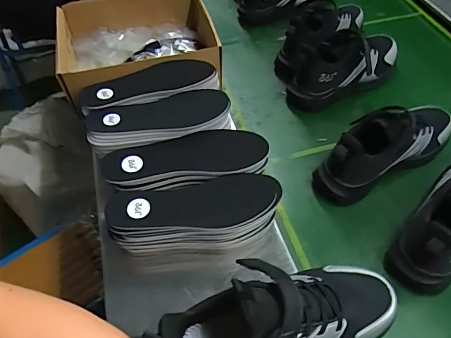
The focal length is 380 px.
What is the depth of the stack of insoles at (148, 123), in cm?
56.3
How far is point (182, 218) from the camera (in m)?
0.468
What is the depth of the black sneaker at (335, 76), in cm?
73.7
